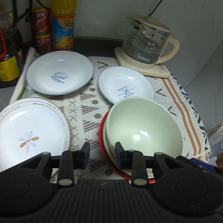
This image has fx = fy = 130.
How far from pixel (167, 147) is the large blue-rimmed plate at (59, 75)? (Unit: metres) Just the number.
0.356
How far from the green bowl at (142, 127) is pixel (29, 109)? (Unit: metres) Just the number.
0.271
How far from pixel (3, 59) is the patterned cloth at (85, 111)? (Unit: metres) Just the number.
0.280
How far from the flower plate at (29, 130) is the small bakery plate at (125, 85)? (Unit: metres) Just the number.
0.306
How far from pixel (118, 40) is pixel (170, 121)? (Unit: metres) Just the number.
0.432
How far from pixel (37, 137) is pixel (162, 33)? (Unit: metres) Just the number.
0.454
